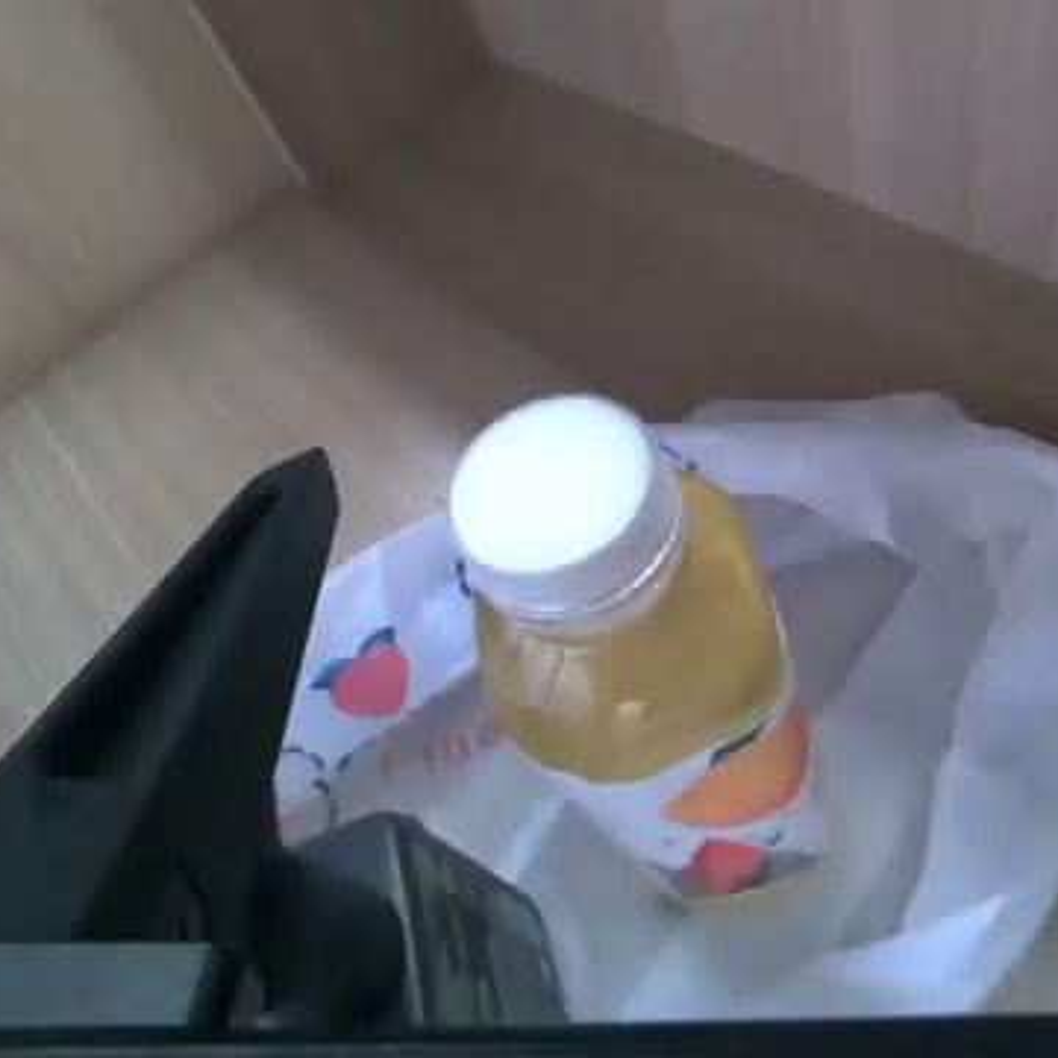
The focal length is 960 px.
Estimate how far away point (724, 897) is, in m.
0.278
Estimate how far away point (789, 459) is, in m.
0.288
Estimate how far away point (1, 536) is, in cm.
46.2
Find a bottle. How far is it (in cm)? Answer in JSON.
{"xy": [630, 636], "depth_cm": 16.7}
